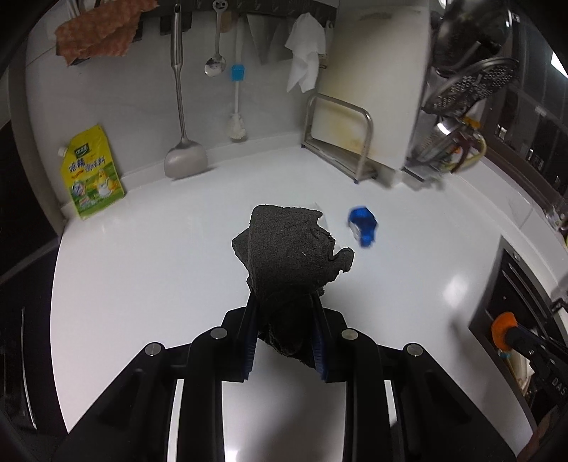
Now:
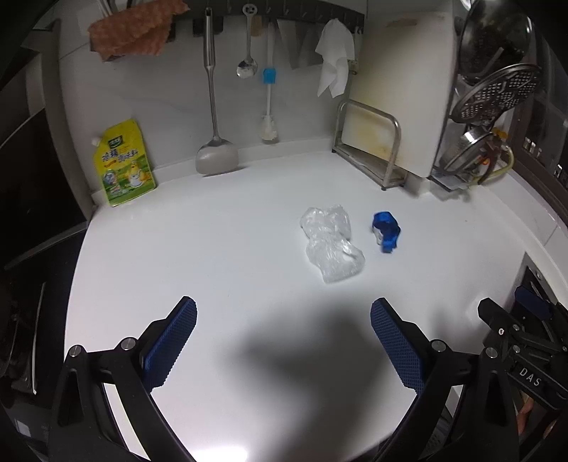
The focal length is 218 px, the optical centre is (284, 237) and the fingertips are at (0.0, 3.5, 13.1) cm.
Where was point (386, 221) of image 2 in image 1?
[363, 216]
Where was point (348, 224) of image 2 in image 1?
[324, 221]
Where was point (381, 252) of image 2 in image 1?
[360, 247]
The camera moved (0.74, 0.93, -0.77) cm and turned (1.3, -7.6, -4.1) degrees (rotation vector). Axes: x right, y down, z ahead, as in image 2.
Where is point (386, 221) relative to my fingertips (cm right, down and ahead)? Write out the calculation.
In image 1: (363, 216)
Lens distortion: too large to triangulate
Depth by eye ≈ 29.9 cm
Right of the camera ≈ 15.3 cm
Down from the camera ≈ -2.5 cm
Offset = (right, down, depth) - fingertips = (15.3, -2.5, 29.9) - (0.0, 3.5, 13.1) = (15.3, -6.0, 16.8) cm
Between the fingers? no
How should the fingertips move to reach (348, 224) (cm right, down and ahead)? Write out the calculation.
In image 1: (324, 221)
Lens distortion: small
With the camera's turn undone = (324, 221) rotated by (-1.3, 7.6, 4.1) degrees = (356, 230)
Shift in x = 356 - 348 = 8 px, too small to triangulate
Depth by eye ≈ 30.7 cm
Right of the camera ≈ 9.4 cm
Down from the camera ≈ -2.0 cm
Offset = (right, down, depth) - fingertips = (9.4, -2.0, 30.7) - (0.0, 3.5, 13.1) = (9.4, -5.5, 17.6) cm
Between the fingers? no
